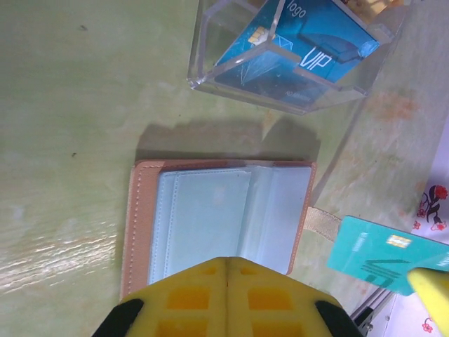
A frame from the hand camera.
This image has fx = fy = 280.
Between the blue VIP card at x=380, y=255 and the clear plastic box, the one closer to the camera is the clear plastic box.
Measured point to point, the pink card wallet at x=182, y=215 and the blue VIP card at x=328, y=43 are 116 mm apart.
